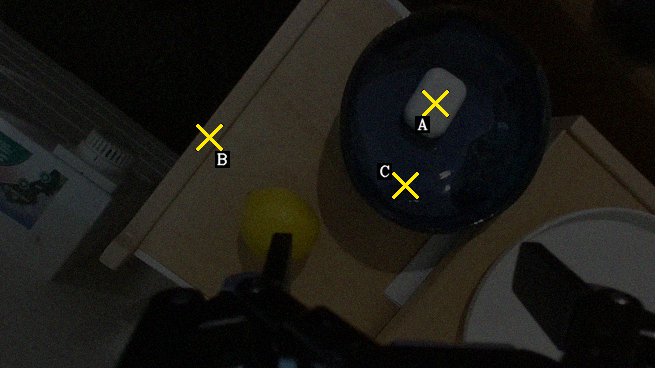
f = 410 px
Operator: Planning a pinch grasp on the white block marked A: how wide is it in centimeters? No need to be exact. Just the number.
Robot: 4
